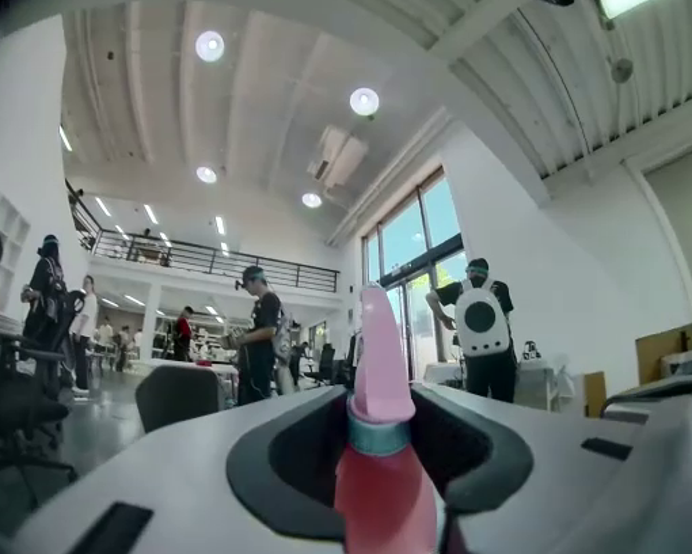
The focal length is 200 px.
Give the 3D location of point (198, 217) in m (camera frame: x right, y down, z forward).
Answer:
(-4.144, -1.661, 5.124)

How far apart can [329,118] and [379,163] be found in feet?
5.393

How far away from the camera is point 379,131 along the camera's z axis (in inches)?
158.94

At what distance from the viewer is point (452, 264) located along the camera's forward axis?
3090 mm

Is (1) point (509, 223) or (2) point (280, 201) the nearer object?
(1) point (509, 223)

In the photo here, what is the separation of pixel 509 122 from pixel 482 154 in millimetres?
1573

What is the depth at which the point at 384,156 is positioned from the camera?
464.8cm

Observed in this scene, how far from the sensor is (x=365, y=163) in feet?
16.130

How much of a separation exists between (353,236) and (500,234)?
444.6 cm

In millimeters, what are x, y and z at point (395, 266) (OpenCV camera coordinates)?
(1107, -237, 4481)

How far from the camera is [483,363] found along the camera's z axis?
103.5 cm

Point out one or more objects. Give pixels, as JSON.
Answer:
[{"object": "bottle", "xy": [386, 500]}]

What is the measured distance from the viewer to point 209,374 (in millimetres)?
825

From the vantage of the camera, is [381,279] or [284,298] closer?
[381,279]

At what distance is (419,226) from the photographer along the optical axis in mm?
3991

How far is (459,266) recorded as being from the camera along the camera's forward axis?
9.723 ft

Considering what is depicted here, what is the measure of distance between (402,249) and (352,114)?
10.482ft

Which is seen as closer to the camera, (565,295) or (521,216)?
(565,295)
